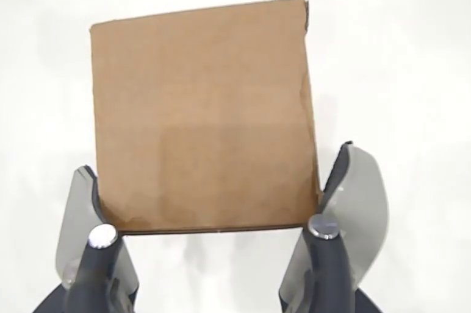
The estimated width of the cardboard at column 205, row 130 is 7.8 cm.
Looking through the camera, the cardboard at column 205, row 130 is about 10.4 cm away.
